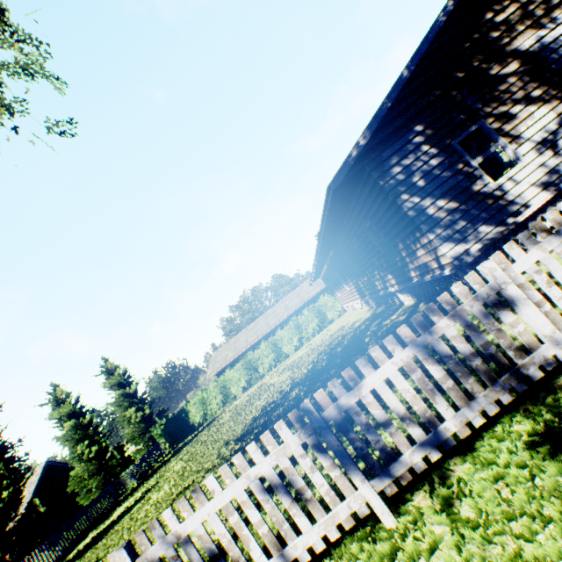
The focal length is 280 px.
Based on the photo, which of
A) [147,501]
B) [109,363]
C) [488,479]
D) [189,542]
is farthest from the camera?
[109,363]

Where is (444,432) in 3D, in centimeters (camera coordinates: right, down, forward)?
(167, 155, 287)

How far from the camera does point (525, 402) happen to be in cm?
301

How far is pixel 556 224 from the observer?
3.08 meters

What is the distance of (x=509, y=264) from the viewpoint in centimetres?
306

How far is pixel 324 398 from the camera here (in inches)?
120

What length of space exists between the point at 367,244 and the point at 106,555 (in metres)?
14.2

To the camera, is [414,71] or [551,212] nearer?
[551,212]

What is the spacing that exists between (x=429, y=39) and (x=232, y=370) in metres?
27.6

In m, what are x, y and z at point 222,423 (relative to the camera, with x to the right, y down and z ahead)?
(-3.79, 9.27, 18.25)

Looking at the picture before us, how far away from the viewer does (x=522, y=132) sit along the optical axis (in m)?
7.20

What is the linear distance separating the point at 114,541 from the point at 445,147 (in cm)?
1715

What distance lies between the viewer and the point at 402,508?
113 inches

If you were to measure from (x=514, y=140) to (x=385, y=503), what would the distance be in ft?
28.8

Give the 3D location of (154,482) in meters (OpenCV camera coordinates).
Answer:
(-7.53, 11.96, 16.67)

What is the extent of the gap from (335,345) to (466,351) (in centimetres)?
1169

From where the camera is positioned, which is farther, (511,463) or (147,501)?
(147,501)

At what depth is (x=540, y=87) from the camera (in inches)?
288

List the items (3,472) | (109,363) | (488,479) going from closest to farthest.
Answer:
(488,479) < (3,472) < (109,363)

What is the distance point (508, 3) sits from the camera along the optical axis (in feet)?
25.3

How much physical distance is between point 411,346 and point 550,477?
1342 mm

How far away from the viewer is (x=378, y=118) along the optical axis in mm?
6992

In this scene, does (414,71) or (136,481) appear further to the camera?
(136,481)
